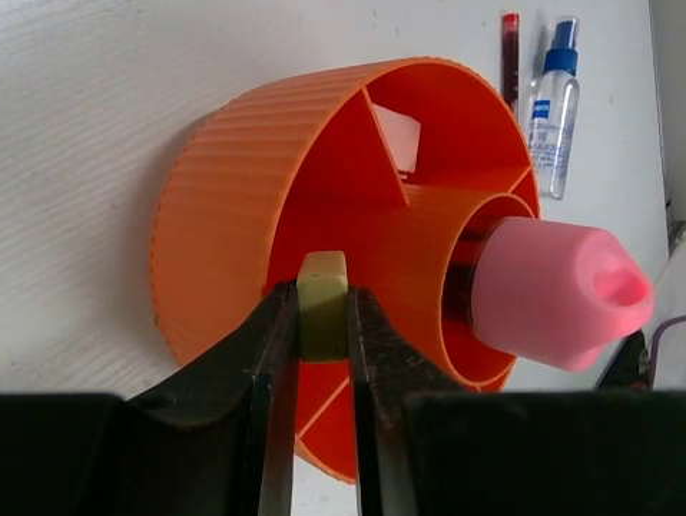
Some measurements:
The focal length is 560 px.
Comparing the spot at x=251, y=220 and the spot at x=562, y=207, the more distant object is the spot at x=562, y=207.
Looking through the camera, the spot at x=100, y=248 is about eight inches away.
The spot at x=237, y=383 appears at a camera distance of three inches.
